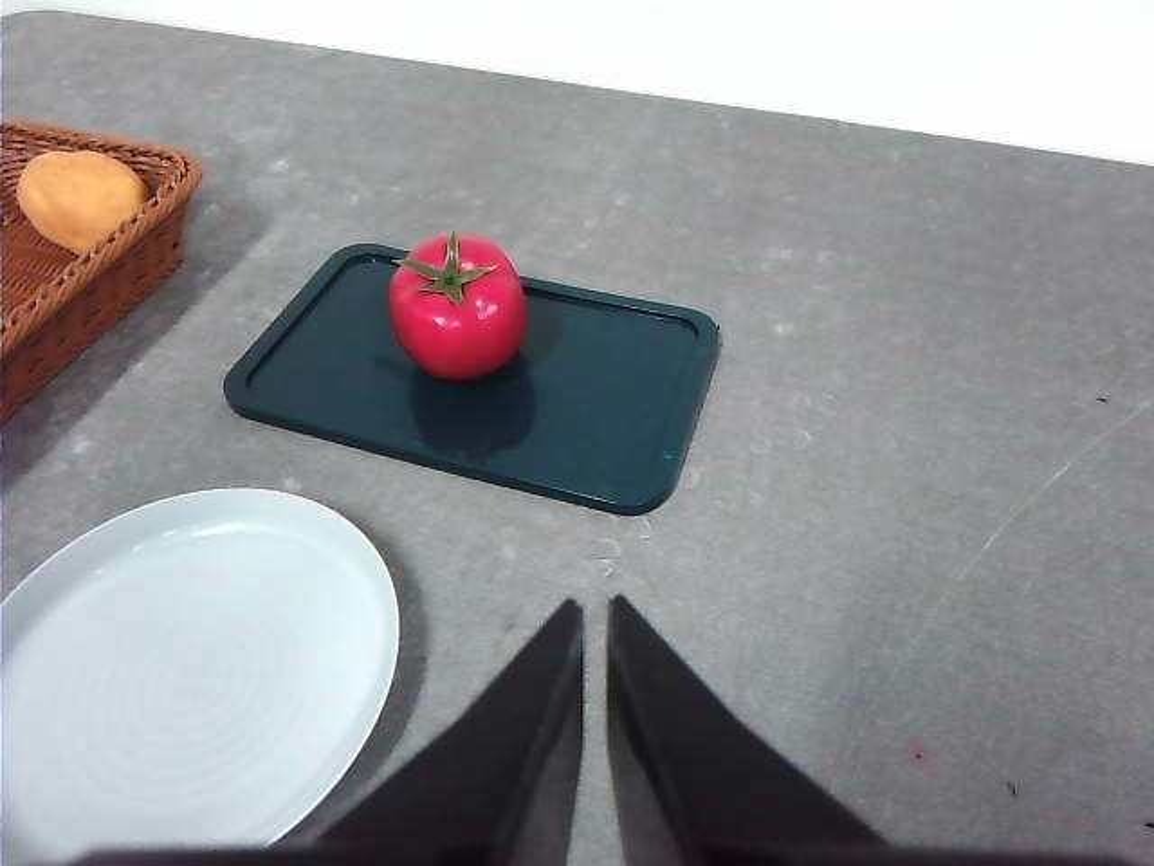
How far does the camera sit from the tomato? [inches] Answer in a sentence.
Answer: The tomato sits about 17 inches away.
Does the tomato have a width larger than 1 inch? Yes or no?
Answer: Yes
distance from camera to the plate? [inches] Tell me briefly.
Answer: About 13 inches from the camera.
